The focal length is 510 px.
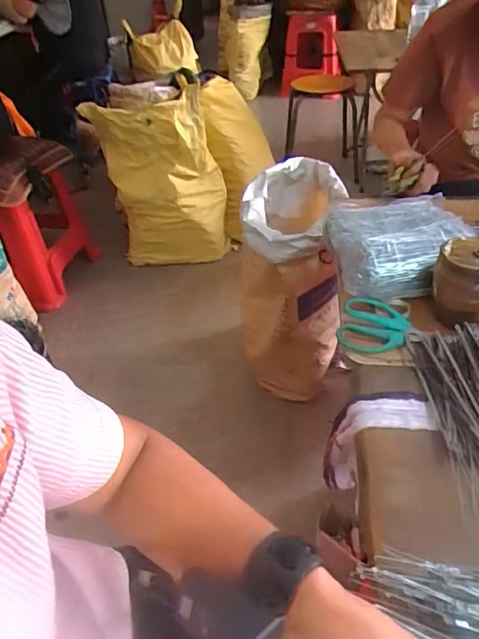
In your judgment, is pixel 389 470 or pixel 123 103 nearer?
pixel 389 470

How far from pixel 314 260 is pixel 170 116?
659mm

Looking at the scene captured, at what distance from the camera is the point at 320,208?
1416 mm

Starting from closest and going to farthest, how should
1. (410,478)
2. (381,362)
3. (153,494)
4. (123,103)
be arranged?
1. (153,494)
2. (410,478)
3. (381,362)
4. (123,103)

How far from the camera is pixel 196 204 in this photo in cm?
173.5

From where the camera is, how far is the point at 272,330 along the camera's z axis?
1.346 metres

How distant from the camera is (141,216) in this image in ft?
5.686

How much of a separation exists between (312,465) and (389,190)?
702 millimetres

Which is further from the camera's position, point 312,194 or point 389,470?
point 312,194

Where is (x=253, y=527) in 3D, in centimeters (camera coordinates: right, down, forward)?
(0.9, 14.3, 35.0)

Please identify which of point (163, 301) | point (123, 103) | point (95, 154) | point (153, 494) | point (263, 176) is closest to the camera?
point (153, 494)

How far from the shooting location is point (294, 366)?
1.364 metres

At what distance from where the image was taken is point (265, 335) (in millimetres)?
1387

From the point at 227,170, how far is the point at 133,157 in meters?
0.370

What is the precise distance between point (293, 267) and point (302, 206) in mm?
291

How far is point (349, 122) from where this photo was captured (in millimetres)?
2320

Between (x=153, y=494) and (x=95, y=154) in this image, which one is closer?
(x=153, y=494)

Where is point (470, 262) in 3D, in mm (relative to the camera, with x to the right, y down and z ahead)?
(300, -74, 658)

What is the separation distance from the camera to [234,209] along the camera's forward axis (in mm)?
1881

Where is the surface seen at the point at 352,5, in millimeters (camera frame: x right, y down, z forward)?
(537, -1489, 2407)

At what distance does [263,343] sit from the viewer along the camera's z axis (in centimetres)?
140.2

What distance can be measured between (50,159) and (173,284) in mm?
596

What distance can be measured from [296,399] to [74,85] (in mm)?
1733
